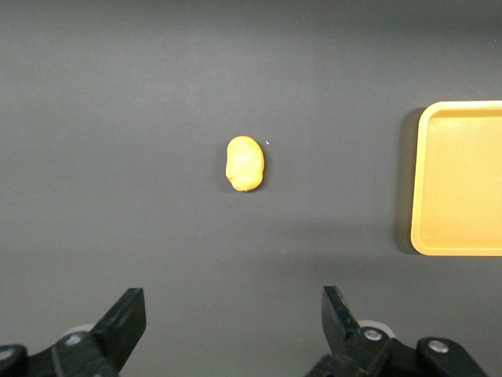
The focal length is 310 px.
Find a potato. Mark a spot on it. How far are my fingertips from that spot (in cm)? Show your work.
Where the fingertips would meet: at (234, 306), depth ~ 16.4 cm
Potato: at (245, 163), depth ~ 50.4 cm
Ahead = object depth - fingertip depth = 50.4 - 16.4 = 34.0 cm
Right of the fingertips ~ -0.2 cm
Down from the fingertips ~ -10.9 cm
Straight-line distance = sqrt(ahead**2 + right**2 + down**2) = sqrt(34.0**2 + (-0.2)**2 + (-10.9)**2) = 35.7 cm
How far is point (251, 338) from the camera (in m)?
0.610
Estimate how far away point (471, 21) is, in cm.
49.7
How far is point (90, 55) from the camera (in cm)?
53.9
